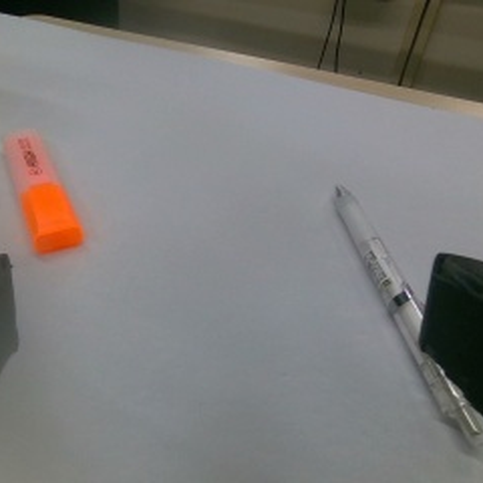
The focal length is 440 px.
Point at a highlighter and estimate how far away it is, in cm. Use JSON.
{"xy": [53, 224], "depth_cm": 20.8}
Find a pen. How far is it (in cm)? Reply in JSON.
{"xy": [399, 298], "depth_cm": 18.1}
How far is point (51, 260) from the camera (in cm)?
20.7
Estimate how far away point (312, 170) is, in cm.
27.7
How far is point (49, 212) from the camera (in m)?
0.214
